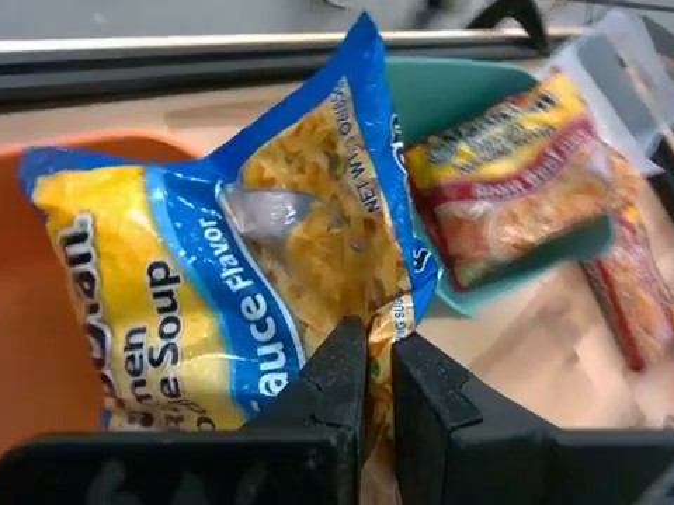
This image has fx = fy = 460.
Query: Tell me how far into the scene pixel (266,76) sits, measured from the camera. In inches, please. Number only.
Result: 11.7
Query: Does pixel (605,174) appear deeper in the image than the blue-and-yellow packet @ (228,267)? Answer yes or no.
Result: yes
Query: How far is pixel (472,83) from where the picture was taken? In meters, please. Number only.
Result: 0.314
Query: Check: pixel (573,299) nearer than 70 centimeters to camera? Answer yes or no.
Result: yes
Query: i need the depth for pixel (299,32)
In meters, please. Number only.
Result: 0.336
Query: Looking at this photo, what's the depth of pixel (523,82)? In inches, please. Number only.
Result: 12.9
